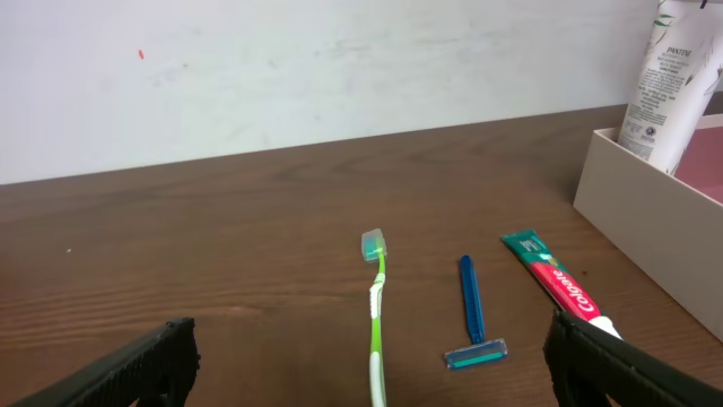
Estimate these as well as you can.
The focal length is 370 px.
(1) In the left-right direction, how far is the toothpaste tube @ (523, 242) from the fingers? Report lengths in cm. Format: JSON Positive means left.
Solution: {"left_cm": -15.3}
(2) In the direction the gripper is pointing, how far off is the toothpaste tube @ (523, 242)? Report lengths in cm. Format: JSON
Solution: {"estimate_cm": 22.9}
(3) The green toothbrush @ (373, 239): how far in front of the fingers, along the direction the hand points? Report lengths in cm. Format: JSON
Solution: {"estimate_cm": 24.9}
